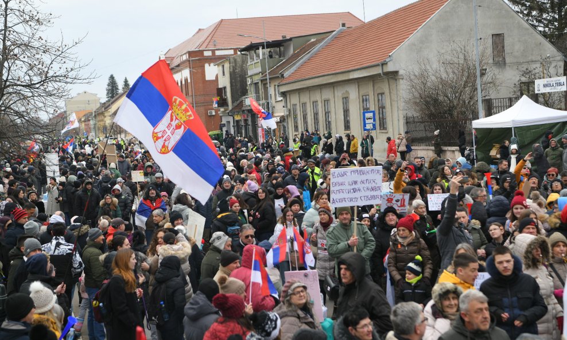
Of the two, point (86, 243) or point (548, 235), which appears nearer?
point (548, 235)

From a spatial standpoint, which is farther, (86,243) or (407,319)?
(86,243)

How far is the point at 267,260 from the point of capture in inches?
351

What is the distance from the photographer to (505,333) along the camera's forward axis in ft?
17.6

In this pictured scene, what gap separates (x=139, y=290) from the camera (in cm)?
778

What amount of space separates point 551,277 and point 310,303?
8.45ft

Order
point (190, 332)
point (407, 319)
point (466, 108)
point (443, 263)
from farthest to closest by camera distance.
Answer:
point (466, 108) > point (443, 263) > point (190, 332) > point (407, 319)

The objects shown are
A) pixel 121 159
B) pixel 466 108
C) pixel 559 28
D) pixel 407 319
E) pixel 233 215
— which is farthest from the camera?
pixel 559 28

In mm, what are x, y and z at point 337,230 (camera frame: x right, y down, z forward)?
(704, 798, 8773)

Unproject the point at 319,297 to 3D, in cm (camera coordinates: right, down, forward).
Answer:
(40, 144, 754)

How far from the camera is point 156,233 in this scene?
358 inches

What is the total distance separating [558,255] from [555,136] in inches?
635

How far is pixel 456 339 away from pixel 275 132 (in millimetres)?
48471

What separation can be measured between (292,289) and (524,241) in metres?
2.71

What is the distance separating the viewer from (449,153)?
2812cm

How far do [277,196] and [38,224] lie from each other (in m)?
4.54

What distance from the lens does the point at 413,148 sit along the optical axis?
102 feet

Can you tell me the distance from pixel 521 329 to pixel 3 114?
14.2m

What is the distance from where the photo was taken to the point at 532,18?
157 ft

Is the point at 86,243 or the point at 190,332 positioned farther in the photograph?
the point at 86,243

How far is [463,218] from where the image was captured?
8.43 metres

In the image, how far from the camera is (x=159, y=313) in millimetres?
7543

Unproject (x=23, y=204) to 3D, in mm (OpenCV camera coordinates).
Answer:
(-5959, 790, 15344)
